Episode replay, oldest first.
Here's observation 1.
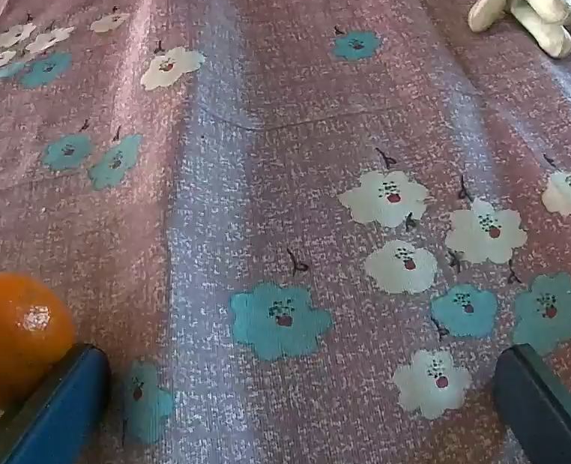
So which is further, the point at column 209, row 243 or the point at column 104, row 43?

The point at column 104, row 43

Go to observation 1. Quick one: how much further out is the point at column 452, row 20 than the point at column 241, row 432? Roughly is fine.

Approximately 98 mm

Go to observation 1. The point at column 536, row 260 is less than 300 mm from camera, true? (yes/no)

Yes

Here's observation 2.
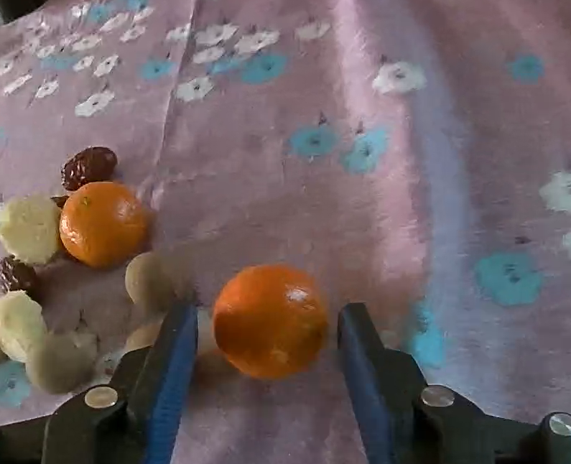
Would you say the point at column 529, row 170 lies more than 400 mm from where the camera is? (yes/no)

No

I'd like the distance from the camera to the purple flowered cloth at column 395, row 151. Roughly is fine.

Approximately 173 mm

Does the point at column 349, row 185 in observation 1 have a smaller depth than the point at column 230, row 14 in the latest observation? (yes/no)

Yes

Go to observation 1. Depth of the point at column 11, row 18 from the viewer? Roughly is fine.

Approximately 229 mm

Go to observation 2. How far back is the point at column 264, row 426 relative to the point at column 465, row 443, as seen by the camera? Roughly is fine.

Approximately 62 mm

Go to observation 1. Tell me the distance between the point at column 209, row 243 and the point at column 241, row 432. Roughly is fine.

Approximately 54 mm

